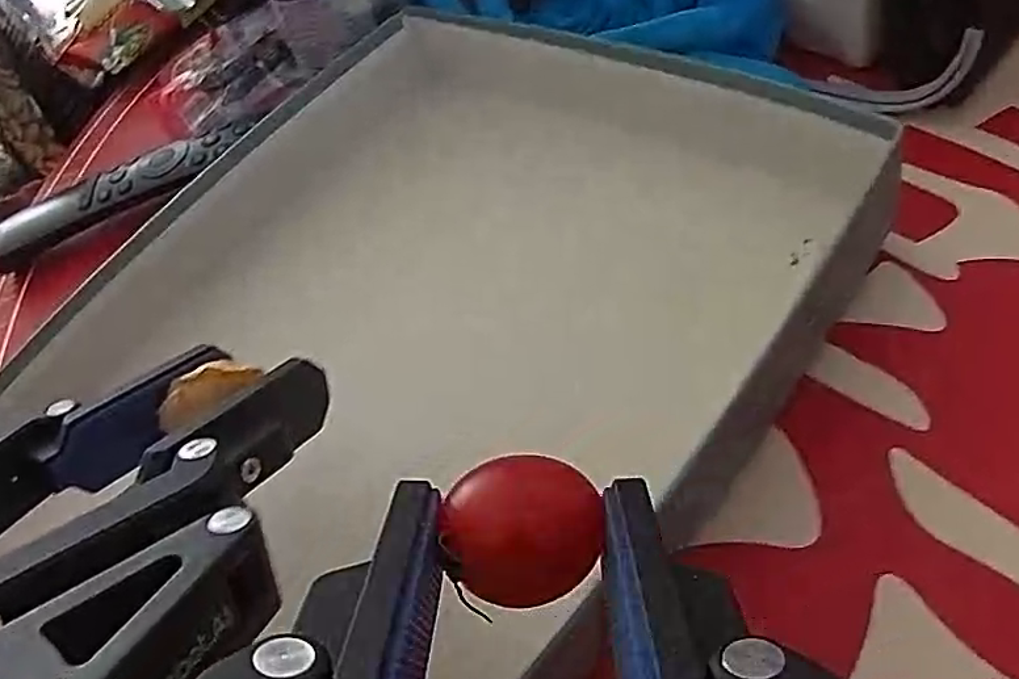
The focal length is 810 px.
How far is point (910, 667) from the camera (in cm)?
14.7
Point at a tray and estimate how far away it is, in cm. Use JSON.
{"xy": [591, 255], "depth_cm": 24.8}
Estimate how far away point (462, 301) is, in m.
0.25
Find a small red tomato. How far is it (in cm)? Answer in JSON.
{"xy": [525, 515], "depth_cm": 11.1}
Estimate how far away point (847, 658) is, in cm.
15.3
